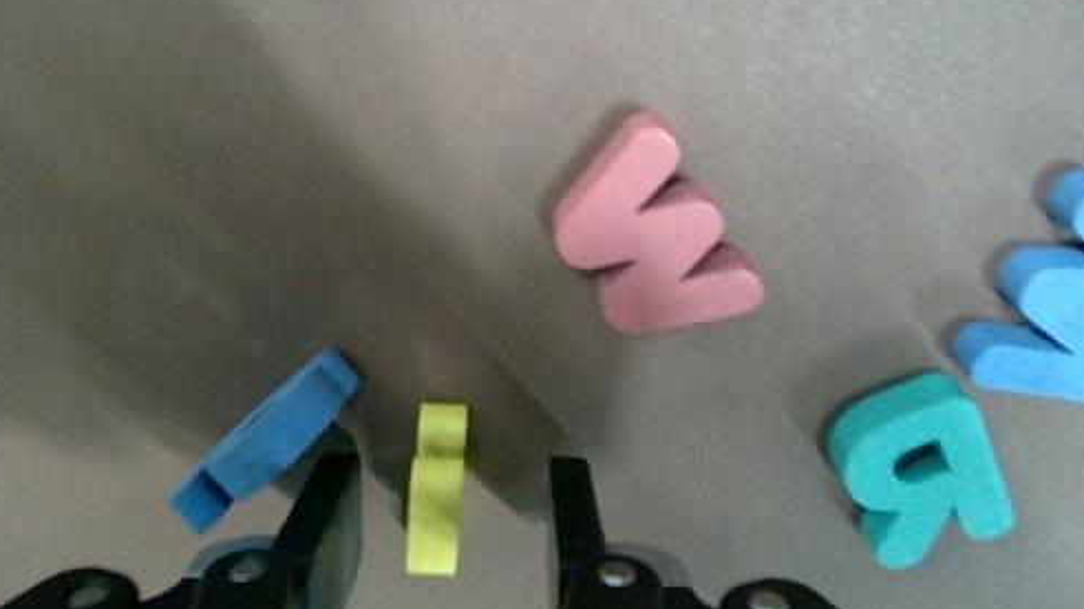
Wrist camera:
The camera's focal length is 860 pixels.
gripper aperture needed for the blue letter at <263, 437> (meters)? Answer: To fit around the blue letter at <263, 437>, the fingers should spread 0.011 metres.
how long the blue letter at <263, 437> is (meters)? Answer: The maximum extent of the blue letter at <263, 437> is roughly 0.038 metres.
